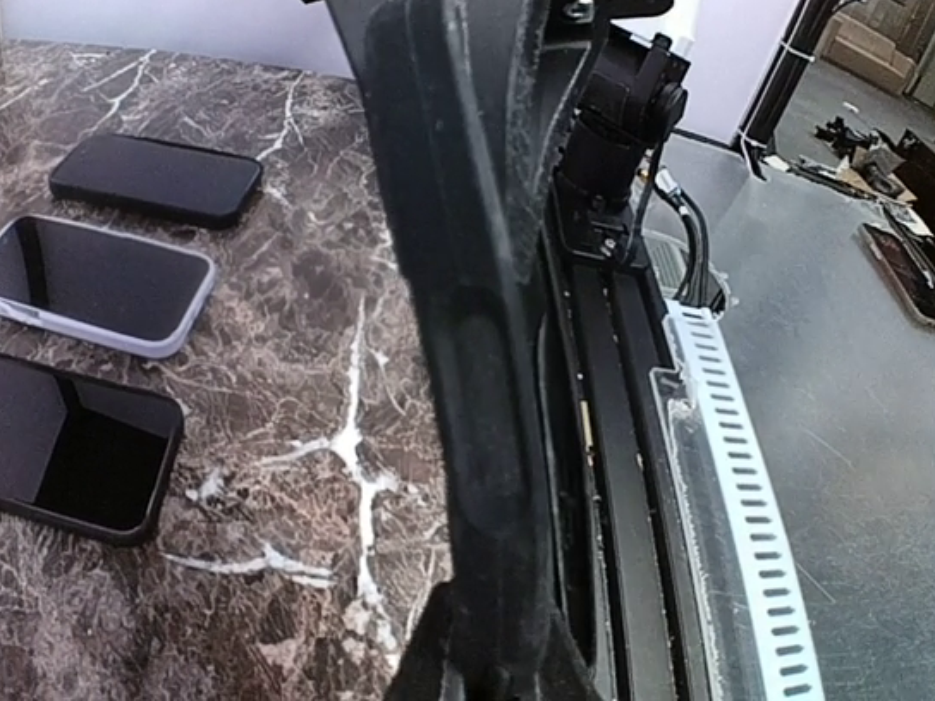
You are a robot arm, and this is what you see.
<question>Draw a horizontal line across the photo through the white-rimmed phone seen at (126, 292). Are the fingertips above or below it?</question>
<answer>below</answer>
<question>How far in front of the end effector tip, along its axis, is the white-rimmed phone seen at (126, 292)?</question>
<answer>19.2 centimetres</answer>
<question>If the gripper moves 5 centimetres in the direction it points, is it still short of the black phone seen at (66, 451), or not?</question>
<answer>yes</answer>
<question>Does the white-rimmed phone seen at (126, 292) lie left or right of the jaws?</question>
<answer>left</answer>
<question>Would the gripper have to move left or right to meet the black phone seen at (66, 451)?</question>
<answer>left</answer>
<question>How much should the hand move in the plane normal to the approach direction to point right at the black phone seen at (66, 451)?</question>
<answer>18.3 centimetres left; 6.1 centimetres down</answer>
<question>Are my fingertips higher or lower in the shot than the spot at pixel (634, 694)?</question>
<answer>higher</answer>
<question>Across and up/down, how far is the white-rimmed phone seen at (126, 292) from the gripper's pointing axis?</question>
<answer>19.4 centimetres left; 2.8 centimetres down</answer>
